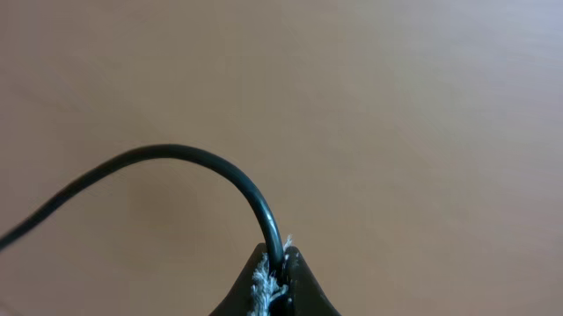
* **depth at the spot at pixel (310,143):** 26.8 cm
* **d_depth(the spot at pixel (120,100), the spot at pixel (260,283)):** 20.6 cm
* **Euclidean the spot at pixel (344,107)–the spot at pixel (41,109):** 30.1 cm
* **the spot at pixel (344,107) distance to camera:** 25.1 cm
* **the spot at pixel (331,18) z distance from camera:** 23.2 cm
